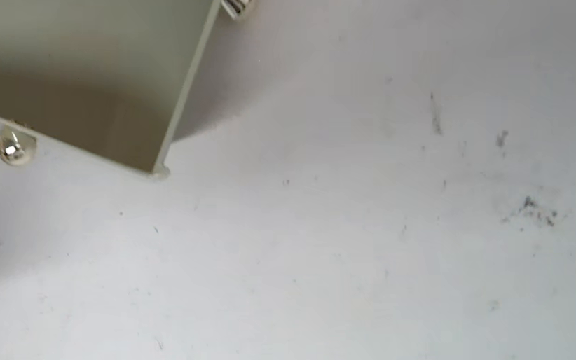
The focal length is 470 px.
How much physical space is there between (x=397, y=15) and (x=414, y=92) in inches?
1.68

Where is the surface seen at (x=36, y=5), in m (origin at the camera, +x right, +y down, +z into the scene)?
(-0.123, -0.080, 0.225)

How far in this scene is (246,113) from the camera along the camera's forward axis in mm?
301

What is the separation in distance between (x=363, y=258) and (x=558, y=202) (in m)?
0.093

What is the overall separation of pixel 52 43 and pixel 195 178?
11.1 centimetres

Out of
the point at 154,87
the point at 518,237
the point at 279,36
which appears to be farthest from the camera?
the point at 279,36

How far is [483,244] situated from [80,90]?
21.4 cm

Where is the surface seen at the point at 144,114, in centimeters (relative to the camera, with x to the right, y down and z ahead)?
(-6.4, -2.7, 20.7)

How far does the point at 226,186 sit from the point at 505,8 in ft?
0.547

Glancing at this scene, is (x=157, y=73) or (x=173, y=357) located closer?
(x=157, y=73)

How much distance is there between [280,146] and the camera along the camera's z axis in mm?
294

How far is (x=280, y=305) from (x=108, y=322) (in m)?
0.112

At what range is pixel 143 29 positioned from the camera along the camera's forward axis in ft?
0.705

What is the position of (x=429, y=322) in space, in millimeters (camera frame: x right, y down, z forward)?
(72, 71, 266)

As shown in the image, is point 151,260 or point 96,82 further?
point 151,260

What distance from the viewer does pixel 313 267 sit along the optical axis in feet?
0.910

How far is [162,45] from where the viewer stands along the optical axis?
0.697ft

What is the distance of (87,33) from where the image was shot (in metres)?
0.218

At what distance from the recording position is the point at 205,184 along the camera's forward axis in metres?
0.294

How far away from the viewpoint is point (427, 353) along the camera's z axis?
10.33 inches

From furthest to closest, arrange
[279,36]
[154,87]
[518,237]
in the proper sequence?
[279,36], [518,237], [154,87]

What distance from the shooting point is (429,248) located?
0.898 ft

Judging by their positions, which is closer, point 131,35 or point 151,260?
point 131,35
